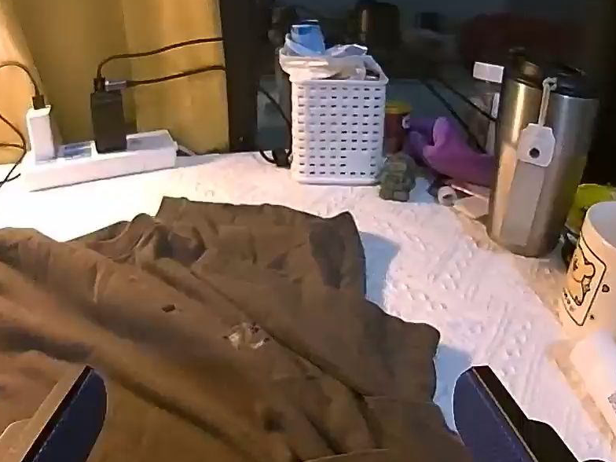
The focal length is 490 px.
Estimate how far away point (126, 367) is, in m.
0.28
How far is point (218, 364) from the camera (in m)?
0.27
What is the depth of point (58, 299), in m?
0.33
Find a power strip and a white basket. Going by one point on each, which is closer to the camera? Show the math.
Power strip: pixel (151, 152), depth ≈ 55.0 cm
White basket: pixel (339, 115), depth ≈ 48.0 cm
Comparison: 48.0 < 55.0
Closer: white basket
